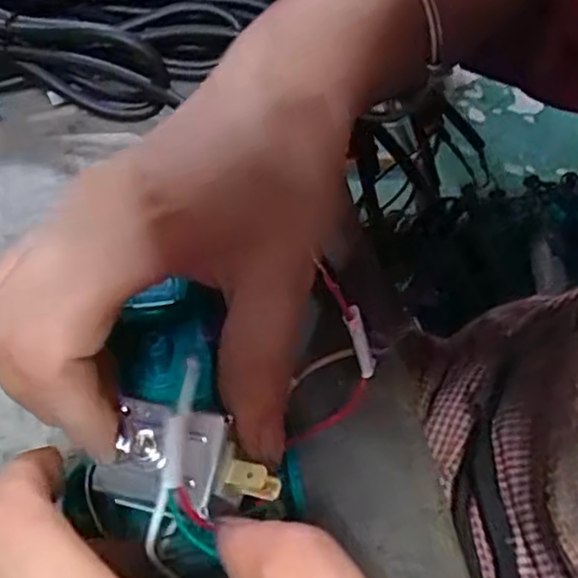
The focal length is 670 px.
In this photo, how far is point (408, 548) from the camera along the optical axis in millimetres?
216

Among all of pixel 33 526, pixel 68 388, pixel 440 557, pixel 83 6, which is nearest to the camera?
pixel 33 526

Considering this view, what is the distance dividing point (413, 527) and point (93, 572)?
12.9 centimetres

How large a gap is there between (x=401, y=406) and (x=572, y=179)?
4.044 feet

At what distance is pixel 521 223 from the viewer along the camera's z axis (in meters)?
1.505

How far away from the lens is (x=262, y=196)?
18.2cm

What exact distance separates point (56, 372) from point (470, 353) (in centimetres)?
31.5

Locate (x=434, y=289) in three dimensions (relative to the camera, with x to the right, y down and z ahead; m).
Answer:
(0.310, 0.001, 1.518)

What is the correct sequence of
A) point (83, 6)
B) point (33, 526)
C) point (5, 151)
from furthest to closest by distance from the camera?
point (83, 6)
point (5, 151)
point (33, 526)

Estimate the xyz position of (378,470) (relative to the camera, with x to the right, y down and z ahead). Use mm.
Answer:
(29, 61, 233)

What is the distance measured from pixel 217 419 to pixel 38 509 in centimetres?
6.1

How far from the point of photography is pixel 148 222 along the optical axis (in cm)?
16.1

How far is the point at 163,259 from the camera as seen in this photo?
166 mm

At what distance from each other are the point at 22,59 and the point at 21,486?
258mm

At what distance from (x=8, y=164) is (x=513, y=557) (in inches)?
11.43

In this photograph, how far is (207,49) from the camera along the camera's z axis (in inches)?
14.06

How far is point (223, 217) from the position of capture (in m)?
0.174

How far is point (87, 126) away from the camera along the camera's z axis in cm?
33.2

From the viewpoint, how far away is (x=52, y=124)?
330mm

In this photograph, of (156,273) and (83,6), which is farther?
(83,6)

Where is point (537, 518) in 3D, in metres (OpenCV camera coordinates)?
(0.104, 0.097, 0.302)

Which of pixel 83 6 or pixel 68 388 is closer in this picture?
pixel 68 388
